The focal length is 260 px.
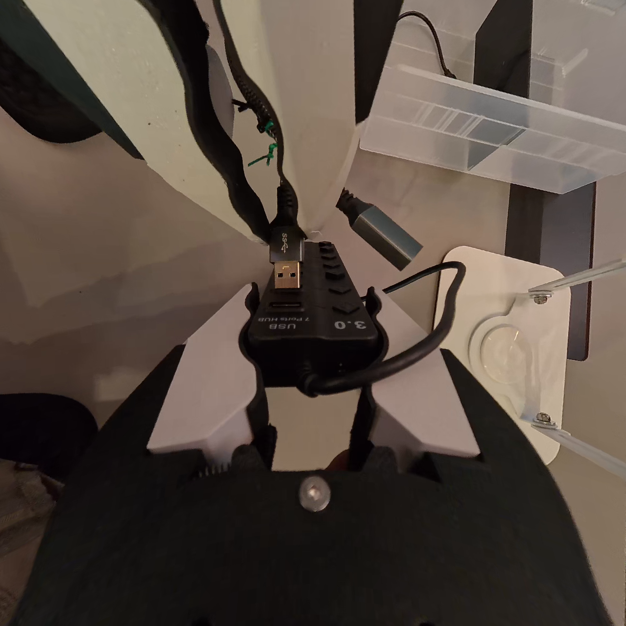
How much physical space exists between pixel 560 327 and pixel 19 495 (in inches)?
21.32

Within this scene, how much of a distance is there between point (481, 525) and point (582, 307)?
1.332ft

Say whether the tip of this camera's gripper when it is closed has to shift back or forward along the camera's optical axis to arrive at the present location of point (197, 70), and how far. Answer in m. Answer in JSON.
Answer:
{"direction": "back", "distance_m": 0.084}

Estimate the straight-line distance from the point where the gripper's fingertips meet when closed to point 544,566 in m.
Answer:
0.13

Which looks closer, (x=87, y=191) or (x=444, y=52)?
(x=87, y=191)

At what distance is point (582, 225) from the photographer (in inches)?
12.95

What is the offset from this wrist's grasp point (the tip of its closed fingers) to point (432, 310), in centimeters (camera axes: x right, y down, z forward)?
(13.2, 1.2, 13.8)

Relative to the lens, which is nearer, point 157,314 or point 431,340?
point 431,340

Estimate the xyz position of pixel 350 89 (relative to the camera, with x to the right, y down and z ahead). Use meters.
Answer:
(0.009, -0.055, 0.065)

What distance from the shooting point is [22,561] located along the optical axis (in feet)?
0.64

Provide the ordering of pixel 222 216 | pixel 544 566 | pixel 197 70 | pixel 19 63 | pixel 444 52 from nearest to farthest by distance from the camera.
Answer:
pixel 544 566, pixel 197 70, pixel 222 216, pixel 19 63, pixel 444 52

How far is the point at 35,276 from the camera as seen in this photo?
9.32 inches

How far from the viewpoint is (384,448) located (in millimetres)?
60

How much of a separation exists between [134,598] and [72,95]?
110 mm

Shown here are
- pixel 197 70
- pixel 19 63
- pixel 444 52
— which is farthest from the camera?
pixel 444 52

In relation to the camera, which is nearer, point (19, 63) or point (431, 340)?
point (431, 340)

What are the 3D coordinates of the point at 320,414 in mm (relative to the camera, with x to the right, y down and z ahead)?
(8, 101, 263)

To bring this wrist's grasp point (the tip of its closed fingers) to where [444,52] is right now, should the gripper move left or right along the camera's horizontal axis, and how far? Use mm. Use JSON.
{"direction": "right", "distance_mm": 160}

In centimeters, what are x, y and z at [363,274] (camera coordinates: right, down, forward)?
(5.5, -4.2, 28.3)

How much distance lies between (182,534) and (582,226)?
481 millimetres

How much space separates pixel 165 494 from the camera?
52 millimetres

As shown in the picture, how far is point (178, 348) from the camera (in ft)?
0.29

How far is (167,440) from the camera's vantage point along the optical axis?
6.2 cm

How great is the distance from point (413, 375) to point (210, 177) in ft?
0.30

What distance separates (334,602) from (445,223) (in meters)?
0.34

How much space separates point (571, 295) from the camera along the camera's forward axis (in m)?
0.31

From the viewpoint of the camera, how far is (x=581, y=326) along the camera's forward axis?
1.037 feet
